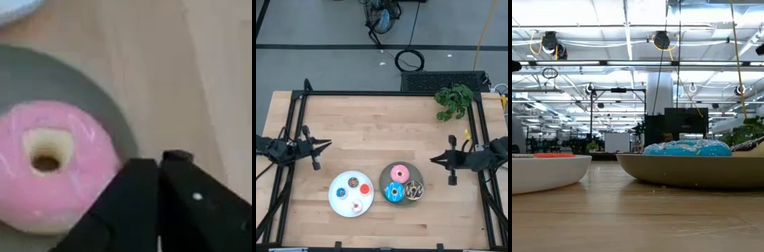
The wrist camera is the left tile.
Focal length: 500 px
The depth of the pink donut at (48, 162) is 11.2 inches.
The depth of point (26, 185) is 10.3 inches.
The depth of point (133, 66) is 14.9 inches.
